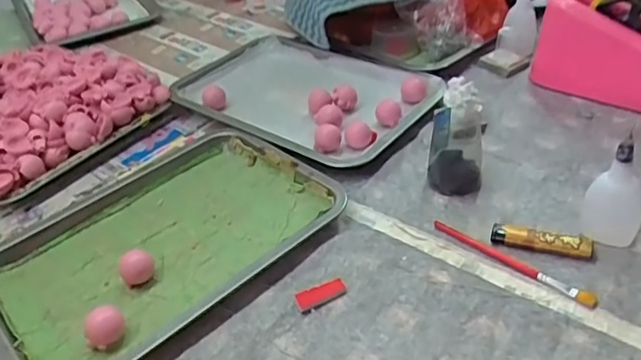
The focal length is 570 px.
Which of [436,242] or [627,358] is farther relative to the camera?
[436,242]

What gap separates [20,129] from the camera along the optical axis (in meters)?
0.653

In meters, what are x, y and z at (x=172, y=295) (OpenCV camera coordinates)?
(-0.127, 0.100, 0.489)

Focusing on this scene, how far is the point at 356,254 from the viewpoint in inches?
19.65

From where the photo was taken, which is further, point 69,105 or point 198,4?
point 198,4

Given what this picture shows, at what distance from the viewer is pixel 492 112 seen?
63.9 centimetres

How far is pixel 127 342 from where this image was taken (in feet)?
1.476

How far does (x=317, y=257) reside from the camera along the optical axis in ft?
1.632

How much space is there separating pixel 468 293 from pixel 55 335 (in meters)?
0.339

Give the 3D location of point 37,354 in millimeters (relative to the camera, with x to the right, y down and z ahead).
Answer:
(-225, 139, 452)

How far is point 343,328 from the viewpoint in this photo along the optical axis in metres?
0.440

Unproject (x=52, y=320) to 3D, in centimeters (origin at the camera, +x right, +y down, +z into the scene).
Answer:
(-22.7, 11.9, 48.0)

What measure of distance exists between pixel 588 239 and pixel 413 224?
0.484 ft

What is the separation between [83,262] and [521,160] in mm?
442

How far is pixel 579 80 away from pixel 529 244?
0.791ft

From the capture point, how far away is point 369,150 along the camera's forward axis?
0.605 m

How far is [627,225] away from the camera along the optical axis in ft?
1.566

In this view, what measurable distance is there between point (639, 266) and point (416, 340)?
19.5cm

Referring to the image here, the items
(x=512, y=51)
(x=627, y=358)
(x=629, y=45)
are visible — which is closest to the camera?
(x=627, y=358)

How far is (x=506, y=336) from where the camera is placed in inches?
16.51

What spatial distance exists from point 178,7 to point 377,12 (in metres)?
0.466

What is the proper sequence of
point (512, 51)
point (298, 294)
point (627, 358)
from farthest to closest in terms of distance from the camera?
1. point (512, 51)
2. point (298, 294)
3. point (627, 358)

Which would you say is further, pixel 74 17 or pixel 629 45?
pixel 74 17
